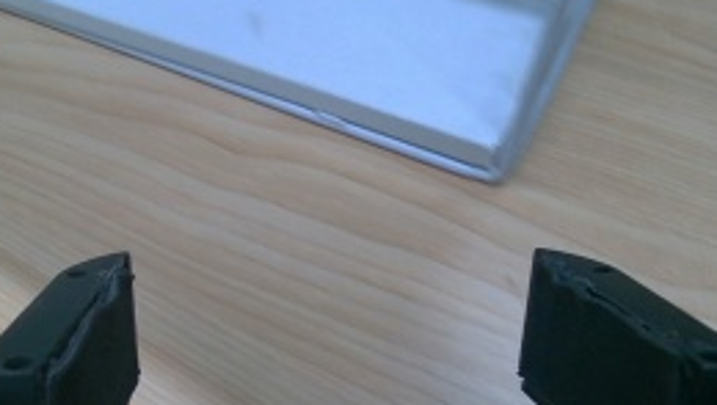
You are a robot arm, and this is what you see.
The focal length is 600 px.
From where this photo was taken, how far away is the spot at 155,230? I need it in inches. ~7.1 in.
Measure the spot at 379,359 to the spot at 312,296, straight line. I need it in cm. ~2.6 cm.
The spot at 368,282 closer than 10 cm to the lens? No.
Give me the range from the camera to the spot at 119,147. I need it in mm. ~203 mm.
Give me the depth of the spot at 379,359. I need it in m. ~0.160 m.
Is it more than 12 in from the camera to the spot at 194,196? No.
